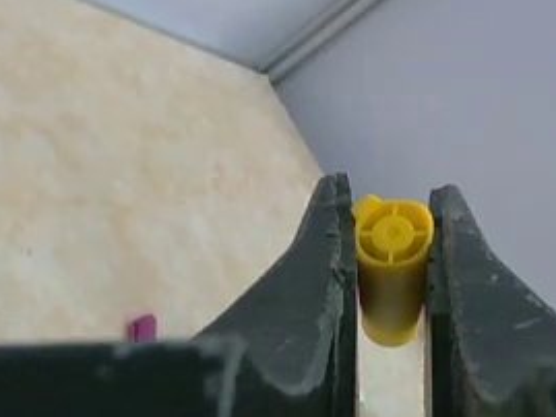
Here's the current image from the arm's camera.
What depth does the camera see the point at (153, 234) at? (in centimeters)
The point at (153, 234) lies at roughly 56.2 cm from the camera.
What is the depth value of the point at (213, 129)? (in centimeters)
The camera is separated from the point at (213, 129) by 74.1 cm.
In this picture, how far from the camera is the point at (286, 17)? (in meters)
The point at (286, 17) appears at a camera distance of 0.925 m.
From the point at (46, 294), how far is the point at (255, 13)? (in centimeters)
In the real scene, the point at (46, 294) and the point at (255, 13) are separated by 51.4 cm, point to point.
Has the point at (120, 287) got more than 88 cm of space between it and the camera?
No.
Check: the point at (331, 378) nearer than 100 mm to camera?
Yes.
